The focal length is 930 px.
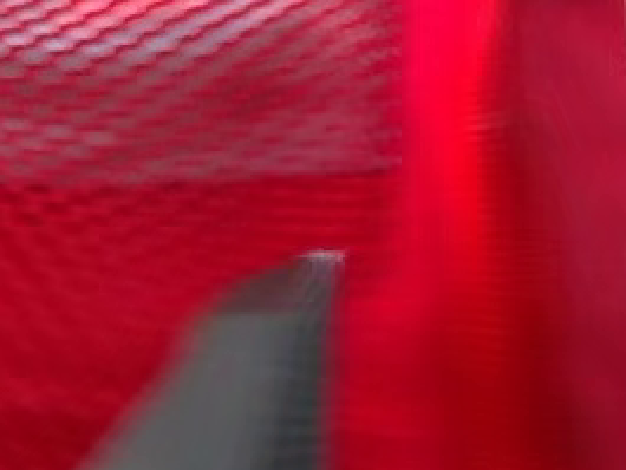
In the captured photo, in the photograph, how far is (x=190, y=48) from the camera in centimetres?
14.1

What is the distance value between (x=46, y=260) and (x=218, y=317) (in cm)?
5.2

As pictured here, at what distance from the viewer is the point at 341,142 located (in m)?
0.136

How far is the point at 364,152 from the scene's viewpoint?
13.6cm

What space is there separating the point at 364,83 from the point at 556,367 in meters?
0.053

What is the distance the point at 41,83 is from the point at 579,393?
0.283ft

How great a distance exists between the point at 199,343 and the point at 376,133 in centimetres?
7.1

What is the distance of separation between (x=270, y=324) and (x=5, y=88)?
7.9 centimetres

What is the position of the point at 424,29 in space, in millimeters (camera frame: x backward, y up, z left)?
(-152, 34, -18)

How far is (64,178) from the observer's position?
5.11 inches

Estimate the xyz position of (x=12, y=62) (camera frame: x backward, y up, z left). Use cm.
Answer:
(-13.9, 2.5, 4.4)

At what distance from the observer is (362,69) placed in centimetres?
14.4

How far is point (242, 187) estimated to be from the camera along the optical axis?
0.428 feet

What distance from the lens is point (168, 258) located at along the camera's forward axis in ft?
0.406

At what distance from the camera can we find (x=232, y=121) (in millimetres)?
136

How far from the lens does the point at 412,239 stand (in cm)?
13.0

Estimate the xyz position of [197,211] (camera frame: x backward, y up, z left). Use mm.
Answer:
(-128, 3, 15)
